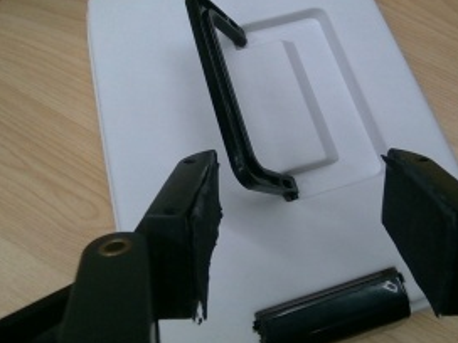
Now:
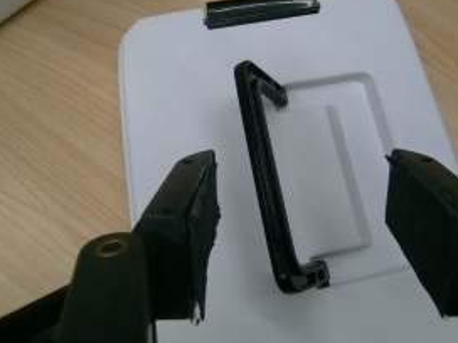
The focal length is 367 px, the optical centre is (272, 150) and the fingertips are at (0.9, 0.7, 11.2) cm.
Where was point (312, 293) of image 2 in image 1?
[282, 204]
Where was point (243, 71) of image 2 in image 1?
[194, 2]
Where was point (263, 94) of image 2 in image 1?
[218, 29]
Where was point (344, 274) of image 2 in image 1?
[312, 189]
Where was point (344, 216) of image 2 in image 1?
[307, 134]
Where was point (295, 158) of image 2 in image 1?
[256, 89]
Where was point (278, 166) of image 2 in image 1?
[238, 97]
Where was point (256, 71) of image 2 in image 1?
[207, 3]
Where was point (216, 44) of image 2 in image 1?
out of view
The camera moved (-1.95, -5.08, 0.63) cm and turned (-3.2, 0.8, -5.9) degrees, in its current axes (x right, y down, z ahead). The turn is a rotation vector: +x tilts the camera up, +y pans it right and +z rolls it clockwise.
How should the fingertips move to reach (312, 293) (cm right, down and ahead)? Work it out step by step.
In image 1: (282, 204)
Lens distortion: small
With the camera's turn undone = (282, 204) rotated by (3.2, -0.8, 5.9) degrees = (272, 184)
Parallax in y = 184 − 293 = -109 px
Pixels from centre = 184 − 150 = 34 px
Depth = (focal length × move down − pixels from centre × move ahead) / parallax = (367 × (-5.08) − 34 × 0.63) / (-109) = (-1864.36 − 21.42) / (-109) = -1885.78 / (-109) = 17.3 cm
Right of the camera = (x − centre x) × depth / focal length = (312 − 272) × 17.3 / 367 = 1.9 cm
Down from the camera = (y − centre y) × depth / focal length = (293 − 150) × 17.3 / 367 = 6.7 cm
From the fingertips = (right, down, depth) − fingertips = (1.9, 6.7, 17.3) − (0.9, 0.7, 11.2) = (1.0, 6.0, 6.1) cm
Is that point where the fingertips would close? no
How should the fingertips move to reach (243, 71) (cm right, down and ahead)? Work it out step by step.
In image 1: (194, 2)
Lens distortion: small
With the camera's turn undone = (194, 2) rotated by (3.2, -0.8, 5.9) degrees = (204, -31)
Parallax in y = -31 − 71 = -102 px
Pixels from centre = -31 − 150 = -181 px
Depth = (focal length × move down − pixels from centre × move ahead) / parallax = (367 × (-5.08) − (-181) × 0.63) / (-102) = (-1864.36 − (-114.03)) / (-102) = -1750.33 / (-102) = 17.2 cm
Right of the camera = (x − centre x) × depth / focal length = (243 − 272) × 17.2 / 367 = -1.4 cm
Down from the camera = (y − centre y) × depth / focal length = (71 − 150) × 17.2 / 367 = -3.7 cm
From the fingertips = (right, down, depth) − fingertips = (-1.4, -3.7, 17.2) − (0.9, 0.7, 11.2) = (-2.3, -4.4, 6.0) cm
Is that point where the fingertips would close? no
